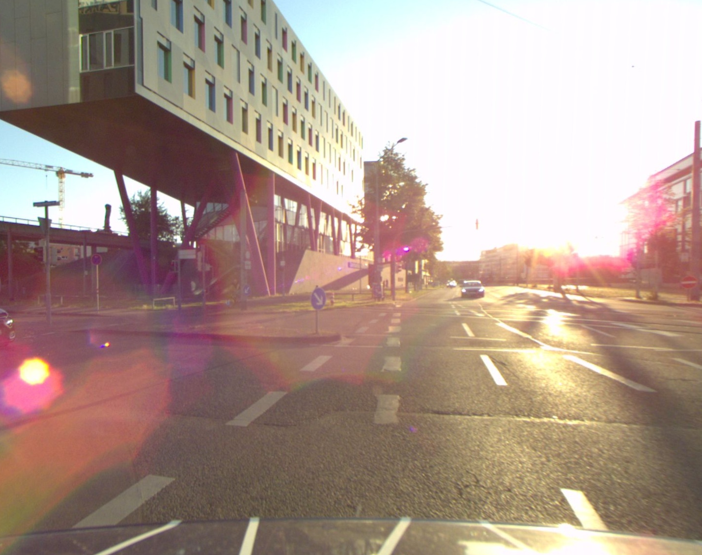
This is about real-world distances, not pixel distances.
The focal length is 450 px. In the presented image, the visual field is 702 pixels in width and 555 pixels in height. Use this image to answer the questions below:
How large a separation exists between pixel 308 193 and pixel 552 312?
3708 centimetres

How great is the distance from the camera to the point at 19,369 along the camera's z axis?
7774mm

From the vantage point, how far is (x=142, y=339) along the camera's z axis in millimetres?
11995

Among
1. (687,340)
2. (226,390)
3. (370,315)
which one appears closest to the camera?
(226,390)

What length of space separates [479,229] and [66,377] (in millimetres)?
30285

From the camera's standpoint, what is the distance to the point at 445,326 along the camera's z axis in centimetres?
1564

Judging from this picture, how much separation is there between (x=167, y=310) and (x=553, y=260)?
49233mm

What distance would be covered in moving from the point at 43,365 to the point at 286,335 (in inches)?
241

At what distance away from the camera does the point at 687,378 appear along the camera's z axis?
818 centimetres

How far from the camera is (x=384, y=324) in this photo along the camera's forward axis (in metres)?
16.7

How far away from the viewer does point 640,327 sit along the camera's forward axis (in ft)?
48.4

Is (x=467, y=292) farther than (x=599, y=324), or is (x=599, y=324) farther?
(x=467, y=292)

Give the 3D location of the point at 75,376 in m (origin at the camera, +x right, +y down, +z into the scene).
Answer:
(-5.07, 1.82, 7.32)

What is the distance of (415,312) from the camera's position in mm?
21359

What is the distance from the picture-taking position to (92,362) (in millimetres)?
8649

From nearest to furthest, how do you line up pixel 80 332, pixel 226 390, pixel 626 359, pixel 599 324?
pixel 226 390 → pixel 626 359 → pixel 80 332 → pixel 599 324

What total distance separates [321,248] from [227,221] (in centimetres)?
1681

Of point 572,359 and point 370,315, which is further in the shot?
point 370,315

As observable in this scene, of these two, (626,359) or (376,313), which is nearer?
(626,359)

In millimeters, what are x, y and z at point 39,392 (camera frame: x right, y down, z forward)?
(-5031, 1856, 6293)

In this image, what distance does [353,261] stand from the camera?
244 feet

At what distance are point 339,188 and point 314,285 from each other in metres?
18.2

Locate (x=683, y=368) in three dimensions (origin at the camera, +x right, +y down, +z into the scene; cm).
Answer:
(541, 156, 890)
